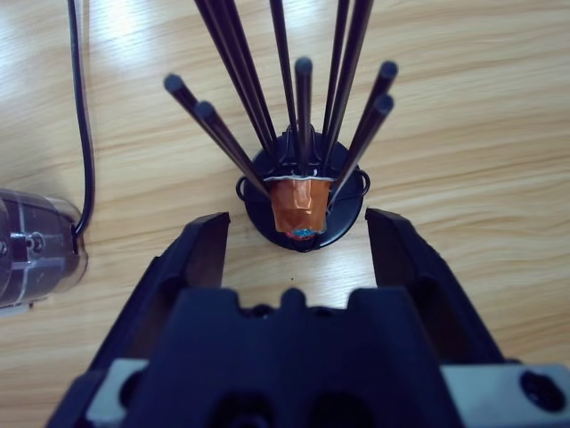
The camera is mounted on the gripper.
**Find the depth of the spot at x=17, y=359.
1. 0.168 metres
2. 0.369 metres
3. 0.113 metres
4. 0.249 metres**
4. 0.249 metres

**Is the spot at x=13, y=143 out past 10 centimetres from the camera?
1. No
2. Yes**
2. Yes

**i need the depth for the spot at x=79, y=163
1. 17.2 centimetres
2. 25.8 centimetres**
2. 25.8 centimetres

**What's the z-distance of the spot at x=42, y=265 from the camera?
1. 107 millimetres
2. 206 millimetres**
2. 206 millimetres

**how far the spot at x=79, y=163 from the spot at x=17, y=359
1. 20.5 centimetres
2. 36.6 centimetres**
1. 20.5 centimetres

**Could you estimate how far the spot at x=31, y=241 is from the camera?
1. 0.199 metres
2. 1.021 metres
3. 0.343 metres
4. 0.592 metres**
1. 0.199 metres

